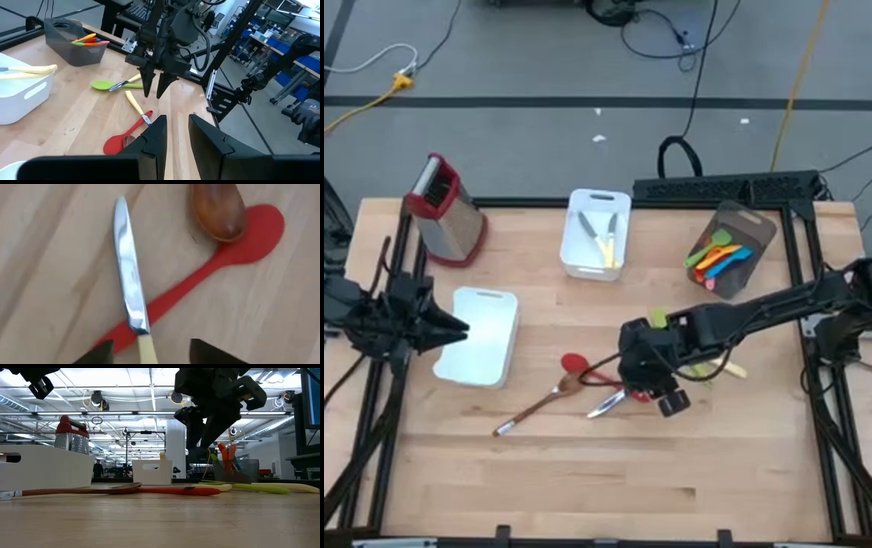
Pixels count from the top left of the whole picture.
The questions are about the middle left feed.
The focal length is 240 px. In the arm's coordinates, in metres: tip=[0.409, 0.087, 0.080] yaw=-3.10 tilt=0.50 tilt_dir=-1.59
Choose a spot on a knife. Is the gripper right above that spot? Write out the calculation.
Knife: pixel (136, 321)
Going straight down, the gripper lands at: (139, 346)
Gap right in the picture: about -0.002 m
Gap up in the picture: about 0.019 m
Picture right, in the arm's axes = (cos(yaw), sin(yaw)) = (cos(-3.10), sin(-3.10)) = (-0.999, -0.042)
Picture up, in the arm's axes = (-sin(yaw), cos(yaw)) = (0.042, -0.999)
Move = gap right * picture right + gap up * picture up = -0.002 * (-0.999, -0.042) + 0.019 * (0.042, -0.999) = (0.003, -0.019) m
Target = tip + move = (0.409, 0.087) + (0.003, -0.019) = (0.412, 0.068) m
Length of the move = sqrt(0.003^2 + (-0.019)^2) = 0.019 m
Lined up (within 0.02 m)? 0.019 < 0.02, so yes
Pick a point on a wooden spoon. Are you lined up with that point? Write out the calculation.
Wooden spoon: pixel (218, 208)
Going straight down, the gripper lands at: (139, 346)
Gap right in the picture: about 0.061 m
Gap up in the picture: about 0.107 m
Picture right, in the arm's axes = (cos(yaw), sin(yaw)) = (cos(-3.10), sin(-3.10)) = (-0.999, -0.042)
Picture up, in the arm's axes = (-sin(yaw), cos(yaw)) = (0.042, -0.999)
Move = gap right * picture right + gap up * picture up = 0.061 * (-0.999, -0.042) + 0.107 * (0.042, -0.999) = (-0.056, -0.109) m
Target = tip + move = (0.409, 0.087) + (-0.056, -0.109) = (0.353, -0.022) m
Length of the move = sqrt((-0.056)^2 + (-0.109)^2) = 0.123 m
Lined up (within 0.02 m)? 0.123 >= 0.02, so no
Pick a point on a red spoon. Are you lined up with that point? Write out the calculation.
Red spoon: pixel (213, 268)
Going straight down, the gripper lands at: (139, 346)
Gap right in the picture: about 0.060 m
Gap up in the picture: about 0.062 m
Picture right, in the arm's axes = (cos(yaw), sin(yaw)) = (cos(-3.10), sin(-3.10)) = (-0.999, -0.042)
Picture up, in the arm's axes = (-sin(yaw), cos(yaw)) = (0.042, -0.999)
Move = gap right * picture right + gap up * picture up = 0.060 * (-0.999, -0.042) + 0.062 * (0.042, -0.999) = (-0.057, -0.064) m
Target = tip + move = (0.409, 0.087) + (-0.057, -0.064) = (0.352, 0.023) m
Length of the move = sqrt((-0.057)^2 + (-0.064)^2) = 0.086 m
Lined up (within 0.02 m)? 0.086 >= 0.02, so no
